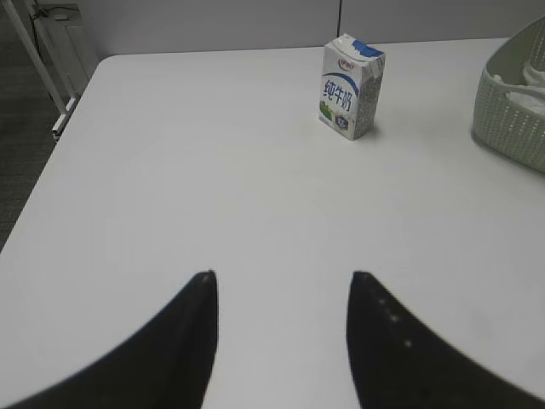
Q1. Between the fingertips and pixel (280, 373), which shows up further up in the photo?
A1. The fingertips are further up in the photo.

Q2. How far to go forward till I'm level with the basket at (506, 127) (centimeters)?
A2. About 35.0 centimeters.

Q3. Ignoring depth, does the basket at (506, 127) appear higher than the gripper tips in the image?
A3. Yes.

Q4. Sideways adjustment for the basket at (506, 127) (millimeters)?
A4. Around 244 millimeters to the right.

